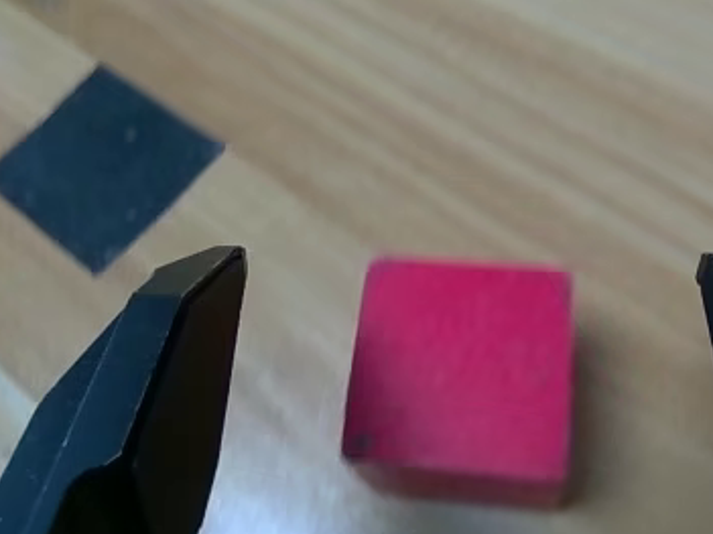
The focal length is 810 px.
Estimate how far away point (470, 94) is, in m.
0.22
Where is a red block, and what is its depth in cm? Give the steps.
Pixel: (462, 372)
Opposite edges: (350, 373), (571, 388)
Size in the image = √((571 - 350)² + (388 - 373)²) = 222 px
Real size ≈ 3.9 cm
Distance from the camera = focal length × real size / size in the image = 810 × 3.9 / 222 = 14.2 cm
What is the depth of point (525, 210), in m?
0.20
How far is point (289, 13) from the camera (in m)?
0.25
